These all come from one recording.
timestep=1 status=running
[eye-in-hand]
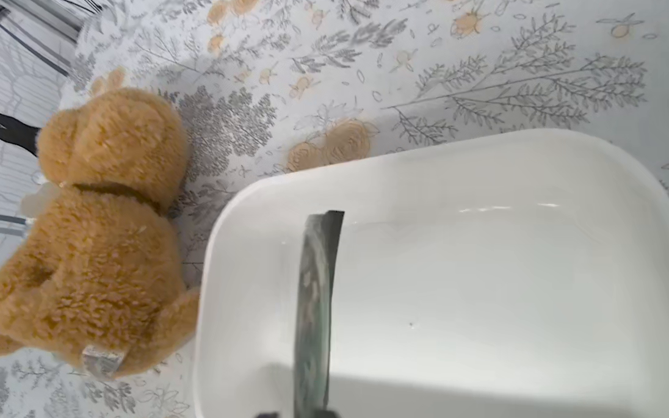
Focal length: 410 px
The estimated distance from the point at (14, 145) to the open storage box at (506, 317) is 67.4 centimeters.
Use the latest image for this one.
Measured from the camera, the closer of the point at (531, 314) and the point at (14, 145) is the point at (531, 314).
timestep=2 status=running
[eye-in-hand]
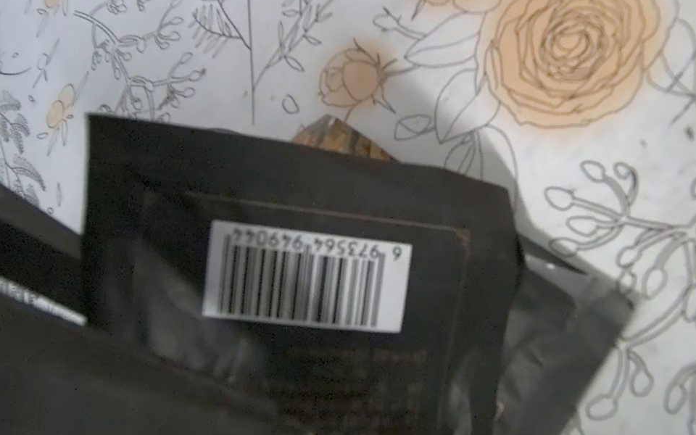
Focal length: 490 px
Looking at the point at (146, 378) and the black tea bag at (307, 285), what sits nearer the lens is the point at (146, 378).
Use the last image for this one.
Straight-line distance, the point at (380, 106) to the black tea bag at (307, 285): 5.4 centimeters.
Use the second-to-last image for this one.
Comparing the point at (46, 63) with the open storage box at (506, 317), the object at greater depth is the point at (46, 63).
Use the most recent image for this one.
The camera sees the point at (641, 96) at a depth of 9.1 centimeters.
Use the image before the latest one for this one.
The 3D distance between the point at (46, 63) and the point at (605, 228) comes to 73.9 centimeters.
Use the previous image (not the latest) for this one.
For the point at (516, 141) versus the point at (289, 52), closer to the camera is the point at (516, 141).
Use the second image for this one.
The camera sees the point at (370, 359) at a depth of 9.2 centimeters.
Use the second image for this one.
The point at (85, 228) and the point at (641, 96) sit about 10.6 centimeters from each other.
